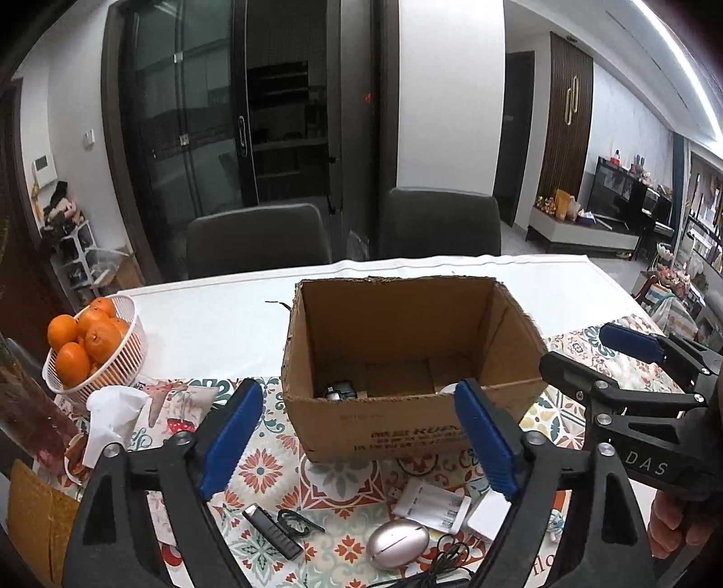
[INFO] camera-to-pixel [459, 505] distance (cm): 22
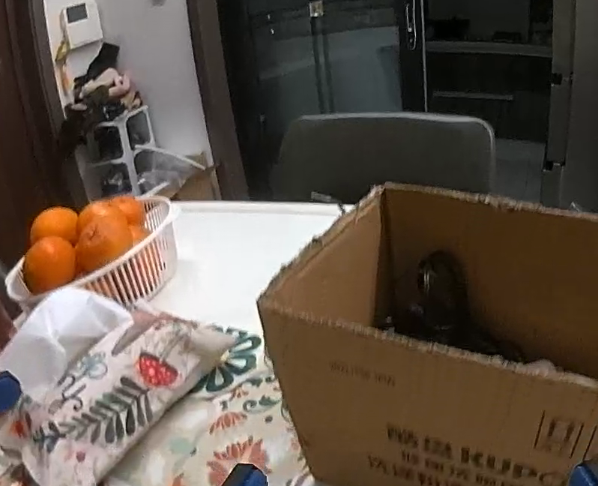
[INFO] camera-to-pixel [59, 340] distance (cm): 33
